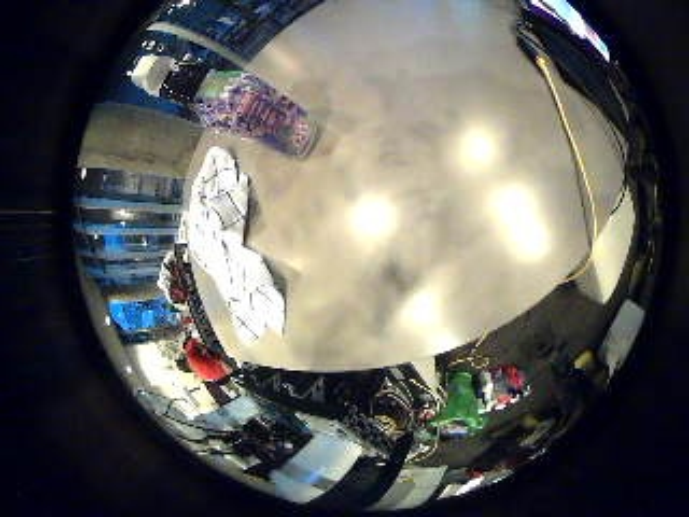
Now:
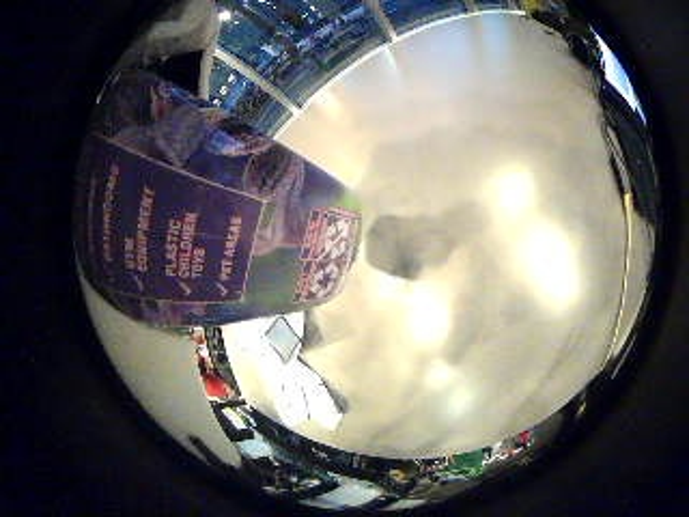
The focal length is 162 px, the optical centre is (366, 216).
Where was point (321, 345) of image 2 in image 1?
[260, 218]
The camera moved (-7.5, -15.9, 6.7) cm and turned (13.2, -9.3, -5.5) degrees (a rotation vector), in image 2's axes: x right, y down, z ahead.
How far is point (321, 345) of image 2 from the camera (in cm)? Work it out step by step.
Same point in image 1: (260, 218)
Lens distortion: too large to triangulate
Depth ≈ 21.0 cm
